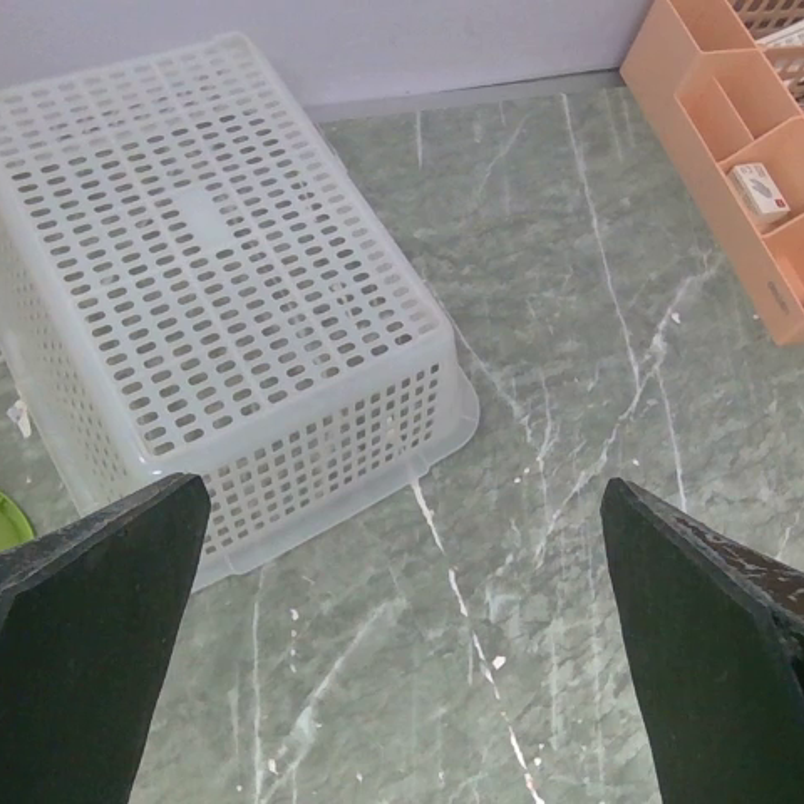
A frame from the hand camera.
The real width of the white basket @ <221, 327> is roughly twenty-five centimetres.
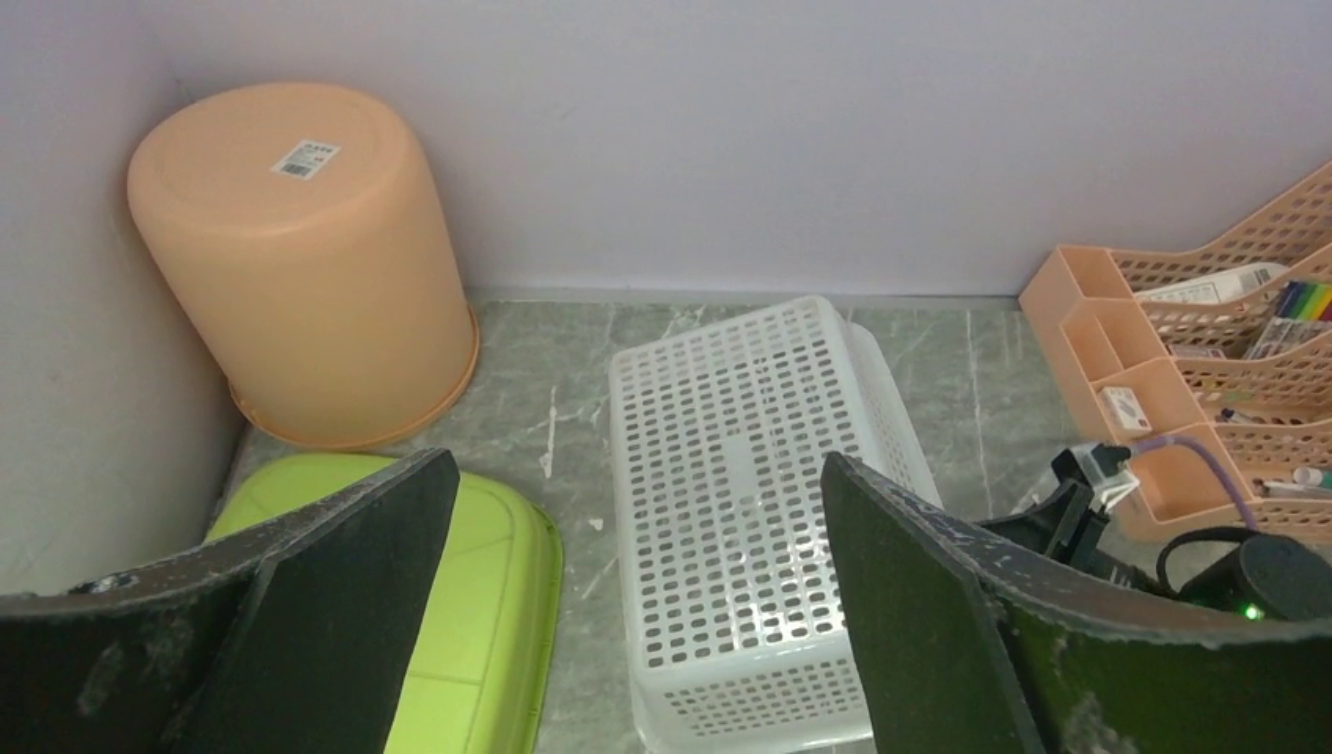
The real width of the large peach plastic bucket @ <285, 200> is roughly twenty-one centimetres.
